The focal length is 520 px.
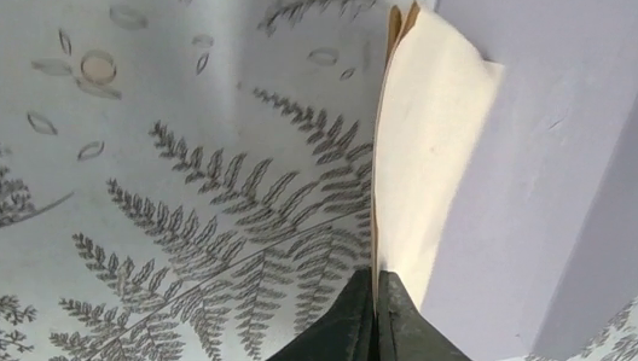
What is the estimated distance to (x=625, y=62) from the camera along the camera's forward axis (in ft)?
0.652

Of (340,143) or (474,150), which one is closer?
(340,143)

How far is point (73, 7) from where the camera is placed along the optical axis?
0.130m

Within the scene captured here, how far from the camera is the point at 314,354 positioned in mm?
84

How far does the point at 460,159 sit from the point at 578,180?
0.228 ft

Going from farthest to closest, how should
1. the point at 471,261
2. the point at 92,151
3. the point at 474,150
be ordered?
1. the point at 471,261
2. the point at 474,150
3. the point at 92,151

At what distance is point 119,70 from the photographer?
137 millimetres

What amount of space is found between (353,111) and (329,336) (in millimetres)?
88

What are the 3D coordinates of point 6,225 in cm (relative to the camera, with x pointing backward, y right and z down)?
(-14.2, -7.9, 1.2)

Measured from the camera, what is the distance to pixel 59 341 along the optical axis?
0.522 feet

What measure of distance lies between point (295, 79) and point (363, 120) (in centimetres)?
2.6

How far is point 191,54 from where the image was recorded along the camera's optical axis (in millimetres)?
142

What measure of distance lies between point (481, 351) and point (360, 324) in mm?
163

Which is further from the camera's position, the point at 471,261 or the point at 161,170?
the point at 471,261

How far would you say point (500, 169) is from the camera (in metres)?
0.196

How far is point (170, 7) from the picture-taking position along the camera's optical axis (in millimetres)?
136

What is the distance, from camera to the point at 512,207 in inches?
8.12

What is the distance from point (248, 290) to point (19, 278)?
6.4 centimetres

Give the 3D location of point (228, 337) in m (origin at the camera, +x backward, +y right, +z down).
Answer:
(-0.180, -0.030, 0.054)

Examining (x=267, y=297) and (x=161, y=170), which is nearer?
(x=161, y=170)

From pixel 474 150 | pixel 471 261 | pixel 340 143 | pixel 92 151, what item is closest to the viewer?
pixel 92 151

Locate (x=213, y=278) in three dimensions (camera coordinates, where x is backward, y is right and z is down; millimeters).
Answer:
(-169, -33, 32)
